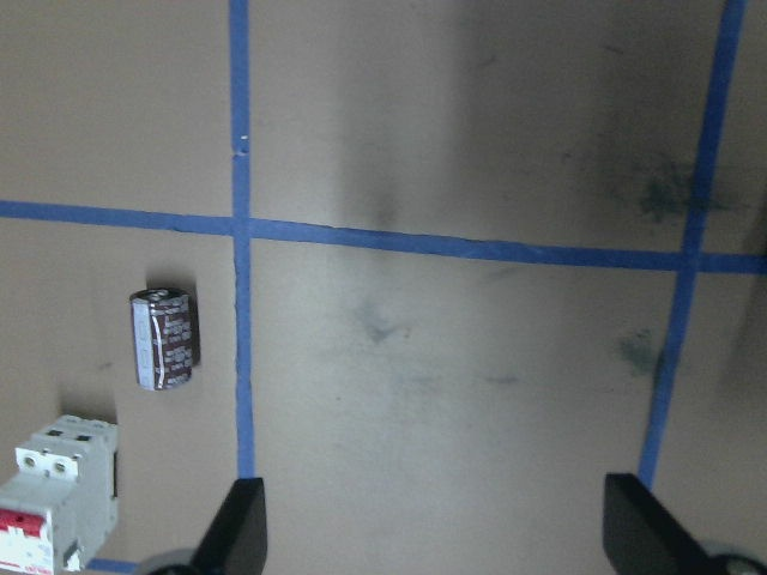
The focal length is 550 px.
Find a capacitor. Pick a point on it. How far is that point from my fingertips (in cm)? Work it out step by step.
Where the fingertips would meet: pixel (429, 488), depth: about 16.0 cm
Capacitor: pixel (161, 314), depth: about 29.4 cm
Ahead = object depth - fingertip depth = 29.4 - 16.0 = 13.4 cm
Right of the fingertips: about -13.3 cm
Down from the fingertips: about -4.4 cm
Total distance = sqrt(ahead^2 + right^2 + down^2) = sqrt(13.4^2 + (-13.3)^2 + (-4.4)^2) = 19.4 cm
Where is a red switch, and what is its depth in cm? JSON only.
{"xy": [30, 524], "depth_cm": 28.6}
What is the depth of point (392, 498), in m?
0.346
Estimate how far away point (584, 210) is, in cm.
29.3
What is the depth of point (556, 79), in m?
0.277
